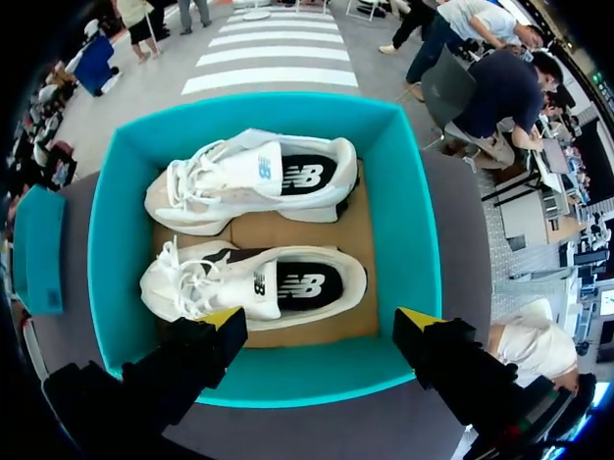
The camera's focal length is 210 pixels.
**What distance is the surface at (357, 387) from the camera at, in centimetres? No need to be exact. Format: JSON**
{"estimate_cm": 14}

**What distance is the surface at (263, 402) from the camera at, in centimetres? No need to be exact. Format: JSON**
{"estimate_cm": 13}

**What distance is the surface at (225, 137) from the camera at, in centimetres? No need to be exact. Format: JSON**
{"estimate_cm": 24}

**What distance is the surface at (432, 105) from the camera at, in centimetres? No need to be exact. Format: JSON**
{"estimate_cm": 81}

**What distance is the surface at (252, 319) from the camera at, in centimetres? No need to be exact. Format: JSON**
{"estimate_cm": 18}

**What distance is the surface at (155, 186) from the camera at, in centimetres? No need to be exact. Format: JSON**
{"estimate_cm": 22}

